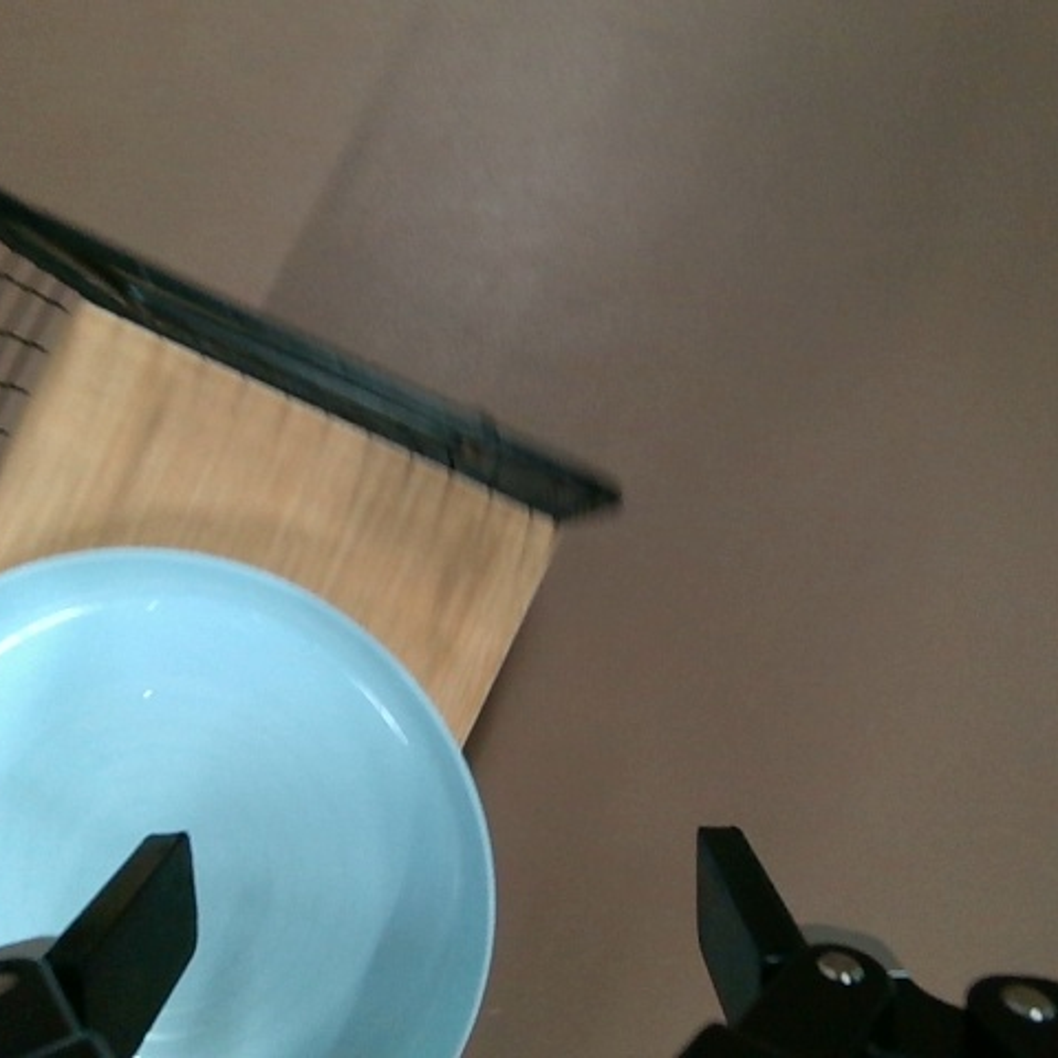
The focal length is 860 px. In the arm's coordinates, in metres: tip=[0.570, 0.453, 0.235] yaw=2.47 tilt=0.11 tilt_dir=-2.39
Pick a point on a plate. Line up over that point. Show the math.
Plate: pixel (95, 699)
Spot straight below the gripper: (453, 768)
Gap right in the picture: about -0.093 m
Gap up in the picture: about 0.016 m
Picture right, in the arm's axes = (cos(yaw), sin(yaw)) = (cos(2.47), sin(2.47)) = (-0.783, 0.622)
Picture up, in the arm's axes = (-sin(yaw), cos(yaw)) = (-0.622, -0.783)
Move = gap right * picture right + gap up * picture up = -0.093 * (-0.783, 0.622) + 0.016 * (-0.622, -0.783) = (0.063, -0.070) m
Target = tip + move = (0.570, 0.453) + (0.063, -0.070) = (0.633, 0.383) m
Distance to move = sqrt(0.063^2 + (-0.070)^2) = 0.094 m
Lined up to begin with (within 0.02 m)? 0.094 >= 0.02, so no
